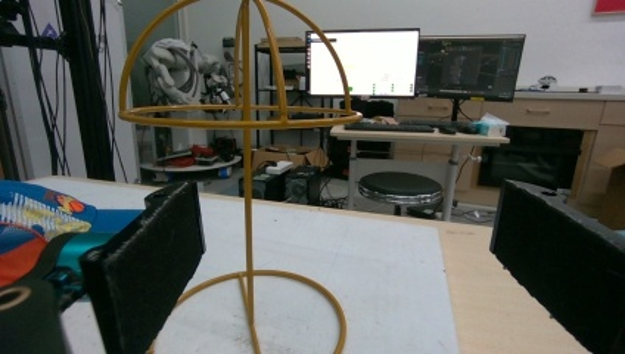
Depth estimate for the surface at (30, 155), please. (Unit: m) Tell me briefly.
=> About 1.64 m.
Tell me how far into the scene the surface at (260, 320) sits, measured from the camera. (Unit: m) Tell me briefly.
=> It's 0.27 m away.
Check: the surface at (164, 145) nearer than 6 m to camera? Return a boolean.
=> True
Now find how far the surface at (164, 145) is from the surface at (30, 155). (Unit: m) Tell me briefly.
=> My estimate is 1.36 m.
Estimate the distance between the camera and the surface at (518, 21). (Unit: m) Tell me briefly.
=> The camera is 2.52 m from the surface at (518, 21).
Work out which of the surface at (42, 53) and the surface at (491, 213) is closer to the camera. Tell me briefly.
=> The closer one is the surface at (42, 53).
